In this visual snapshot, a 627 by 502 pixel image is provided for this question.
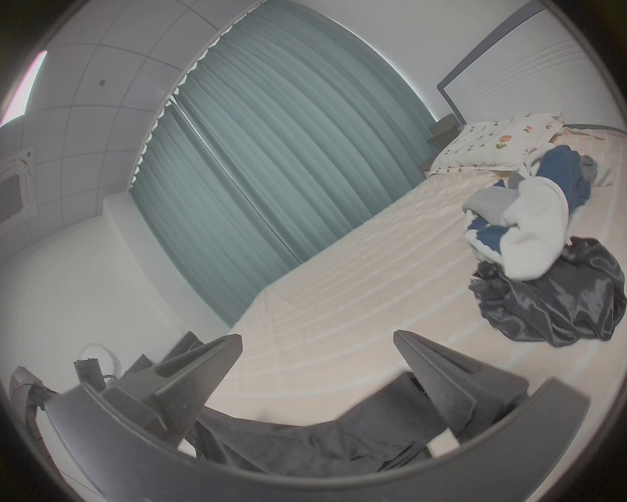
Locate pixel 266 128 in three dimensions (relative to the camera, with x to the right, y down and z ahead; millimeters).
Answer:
(-399, -1046, 1230)

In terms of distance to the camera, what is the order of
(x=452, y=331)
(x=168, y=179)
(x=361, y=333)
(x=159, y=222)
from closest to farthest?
(x=452, y=331) < (x=361, y=333) < (x=168, y=179) < (x=159, y=222)

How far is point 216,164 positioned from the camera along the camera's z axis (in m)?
1.415

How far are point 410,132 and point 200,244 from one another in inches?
95.28

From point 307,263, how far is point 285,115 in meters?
1.229

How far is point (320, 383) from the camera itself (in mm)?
280

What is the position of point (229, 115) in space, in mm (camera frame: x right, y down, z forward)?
(-784, -1263, 1217)

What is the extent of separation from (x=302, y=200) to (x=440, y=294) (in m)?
1.308

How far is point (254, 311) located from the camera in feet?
3.394

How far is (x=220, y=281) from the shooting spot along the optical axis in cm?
196.7

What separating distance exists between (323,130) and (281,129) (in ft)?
1.177

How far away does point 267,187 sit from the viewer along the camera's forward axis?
4.684 ft

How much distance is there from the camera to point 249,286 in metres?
1.897

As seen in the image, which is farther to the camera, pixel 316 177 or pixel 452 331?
pixel 316 177

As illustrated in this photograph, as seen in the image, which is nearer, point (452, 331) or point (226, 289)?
point (452, 331)

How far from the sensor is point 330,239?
1.509 metres

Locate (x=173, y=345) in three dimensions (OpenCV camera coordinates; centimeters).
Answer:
(-182.7, 123.8, 163.3)

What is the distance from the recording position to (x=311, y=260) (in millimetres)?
1177

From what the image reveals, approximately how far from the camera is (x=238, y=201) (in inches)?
59.97

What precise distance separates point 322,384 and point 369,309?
0.197 m

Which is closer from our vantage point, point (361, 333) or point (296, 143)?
point (361, 333)

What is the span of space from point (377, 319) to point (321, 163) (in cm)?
127.3

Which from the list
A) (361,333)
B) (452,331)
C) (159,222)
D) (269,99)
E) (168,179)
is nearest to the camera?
(452,331)
